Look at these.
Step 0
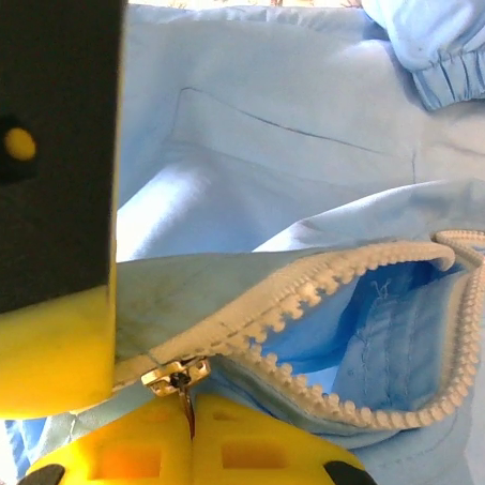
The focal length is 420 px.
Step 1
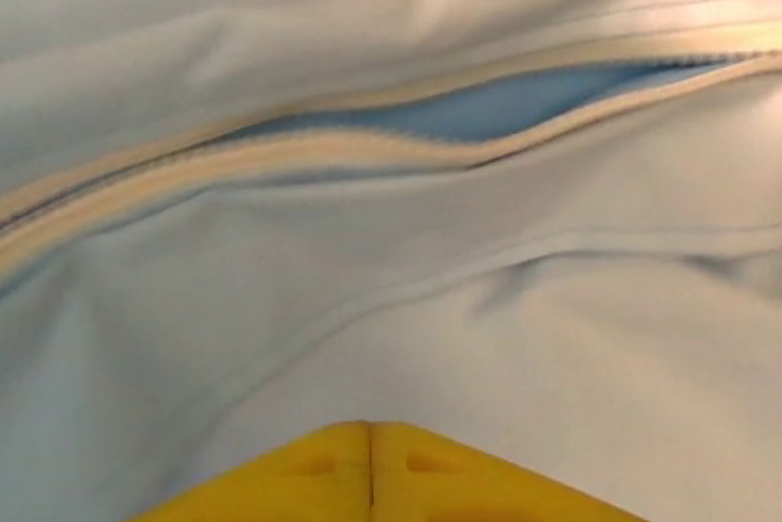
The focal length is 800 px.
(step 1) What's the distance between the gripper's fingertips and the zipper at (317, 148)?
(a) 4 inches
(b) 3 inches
(a)
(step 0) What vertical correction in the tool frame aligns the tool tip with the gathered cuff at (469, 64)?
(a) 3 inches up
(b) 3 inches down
(a)
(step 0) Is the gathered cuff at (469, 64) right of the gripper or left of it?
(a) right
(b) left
(a)
